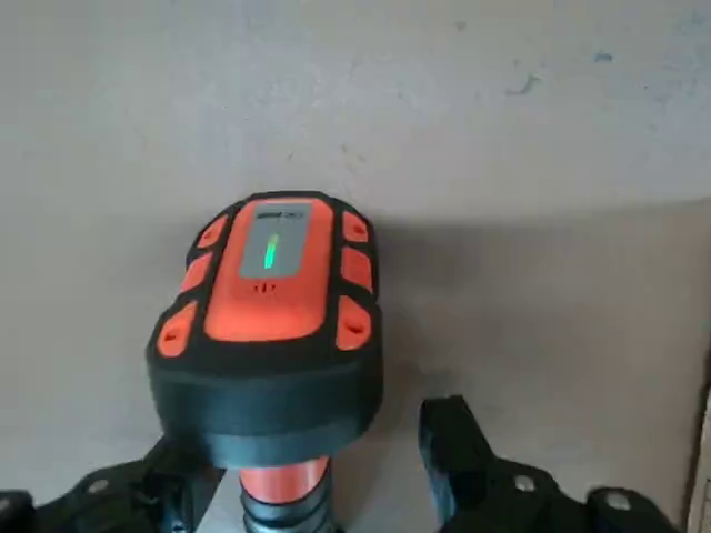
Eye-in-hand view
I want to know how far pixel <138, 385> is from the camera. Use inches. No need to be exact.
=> 8 inches
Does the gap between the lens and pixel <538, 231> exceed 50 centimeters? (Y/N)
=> N
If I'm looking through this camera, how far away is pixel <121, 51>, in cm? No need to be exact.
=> 17 centimeters
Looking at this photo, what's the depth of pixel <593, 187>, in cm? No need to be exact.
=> 19 centimeters
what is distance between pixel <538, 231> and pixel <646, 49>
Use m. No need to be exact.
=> 0.09 meters
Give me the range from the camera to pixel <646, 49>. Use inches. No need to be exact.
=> 7 inches
